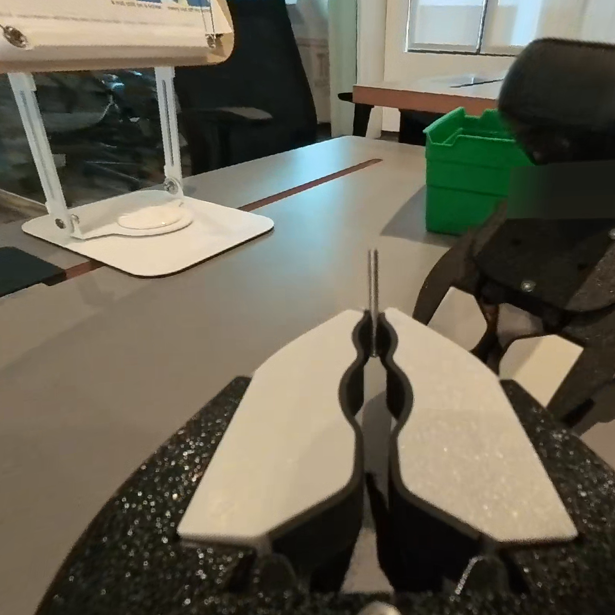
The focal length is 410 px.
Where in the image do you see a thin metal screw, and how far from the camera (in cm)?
(373,291), 13.8 cm

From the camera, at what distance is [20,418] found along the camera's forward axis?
0.252 meters

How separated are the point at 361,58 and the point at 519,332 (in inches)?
179.89

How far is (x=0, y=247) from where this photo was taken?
0.457 meters

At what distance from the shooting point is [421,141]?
98.7 centimetres

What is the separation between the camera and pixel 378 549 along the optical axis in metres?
0.164

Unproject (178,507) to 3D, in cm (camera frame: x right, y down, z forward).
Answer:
(-2.0, 3.3, 6.9)

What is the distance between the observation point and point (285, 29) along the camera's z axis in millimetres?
1391

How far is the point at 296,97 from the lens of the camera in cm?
141.0

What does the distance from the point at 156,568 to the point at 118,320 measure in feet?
0.971

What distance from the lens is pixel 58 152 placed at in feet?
9.869

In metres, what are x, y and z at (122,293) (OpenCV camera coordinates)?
(-0.145, -0.008, 0.370)

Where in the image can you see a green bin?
(469, 189)

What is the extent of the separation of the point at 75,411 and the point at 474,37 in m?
4.545

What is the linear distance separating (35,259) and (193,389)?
26.2cm

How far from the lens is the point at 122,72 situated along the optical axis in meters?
3.125
